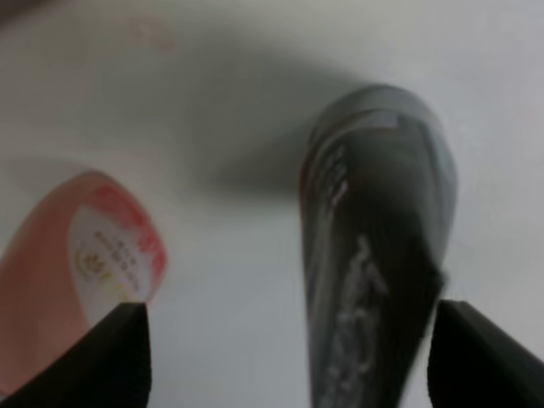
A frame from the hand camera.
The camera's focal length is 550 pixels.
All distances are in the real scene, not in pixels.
The spot at (390, 373) and the spot at (94, 58) are 15.6 centimetres apart.
In this image, the depth of the spot at (54, 115) is roughly 21.1 centimetres.
The spot at (167, 225) appears at a camera distance of 22.6 centimetres.
The distance from the camera to the spot at (111, 131) comes out to 21.0 centimetres.
The distance separating the spot at (167, 225) and the spot at (111, 131) is roughly 4.3 centimetres.
The camera sees the spot at (390, 373) at a depth of 9.2 centimetres.
